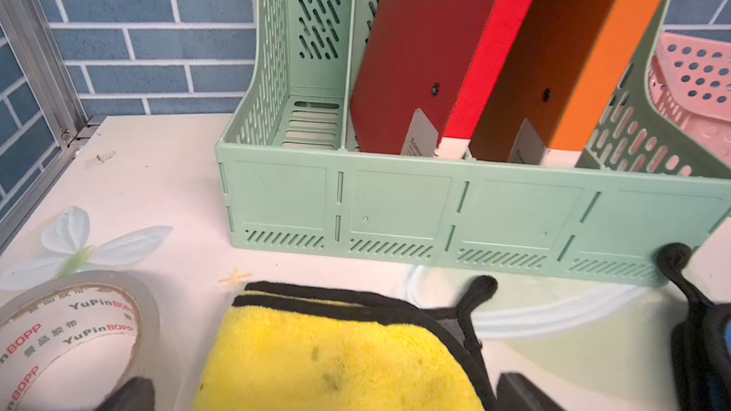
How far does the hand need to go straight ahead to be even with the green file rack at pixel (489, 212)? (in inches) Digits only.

5.4

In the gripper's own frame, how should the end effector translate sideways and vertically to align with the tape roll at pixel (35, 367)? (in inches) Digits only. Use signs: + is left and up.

(+6.4, -3.7)

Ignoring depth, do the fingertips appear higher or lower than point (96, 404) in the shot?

higher

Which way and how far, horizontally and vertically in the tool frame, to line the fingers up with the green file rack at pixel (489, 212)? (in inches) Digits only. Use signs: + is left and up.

(-4.2, -1.7)

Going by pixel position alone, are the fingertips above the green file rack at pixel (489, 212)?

no

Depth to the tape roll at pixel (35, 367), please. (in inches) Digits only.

7.9

